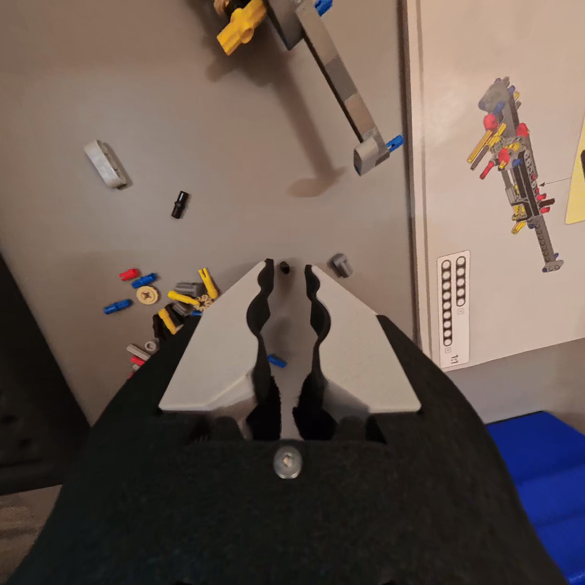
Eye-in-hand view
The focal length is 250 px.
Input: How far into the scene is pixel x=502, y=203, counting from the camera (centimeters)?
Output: About 16.4 centimeters.
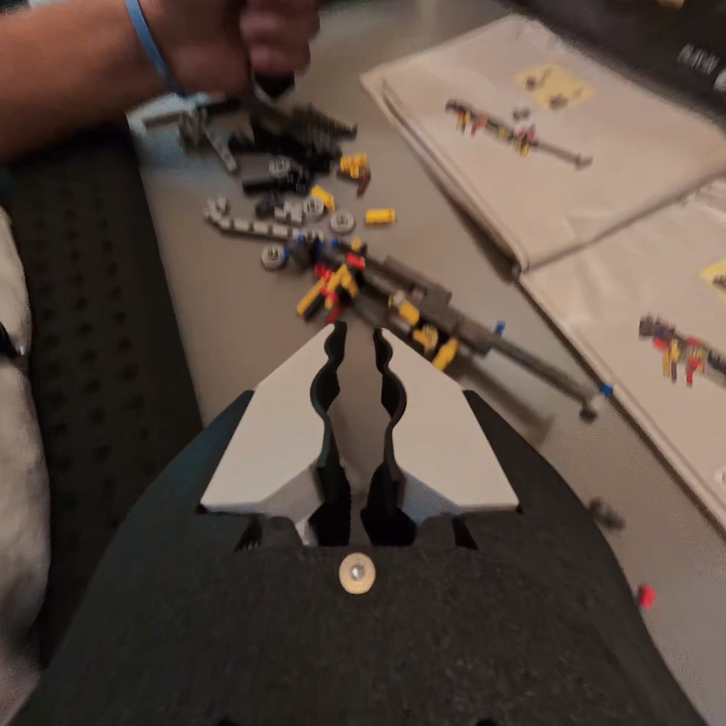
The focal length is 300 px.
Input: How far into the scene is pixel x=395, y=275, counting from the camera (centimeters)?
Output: About 21.2 centimeters.
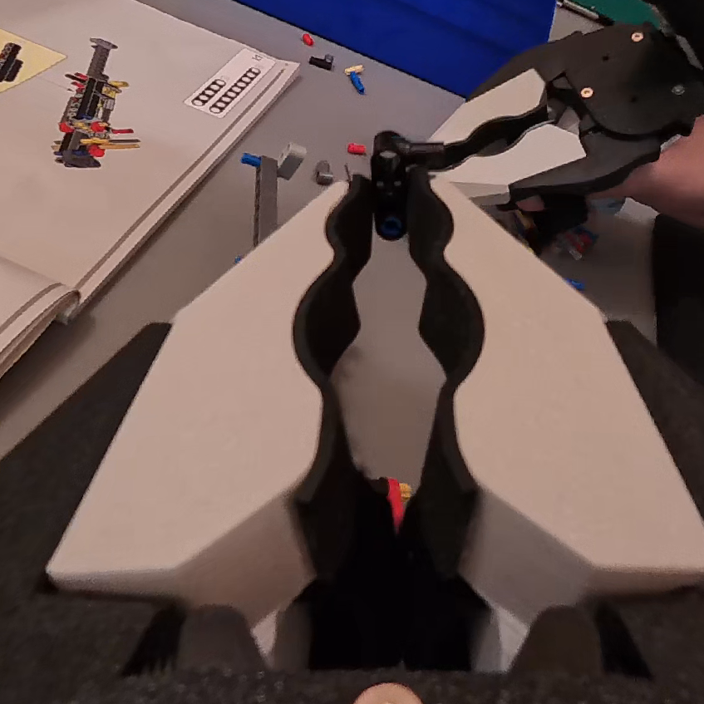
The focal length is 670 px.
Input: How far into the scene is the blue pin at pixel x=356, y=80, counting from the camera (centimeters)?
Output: About 45.9 centimeters.
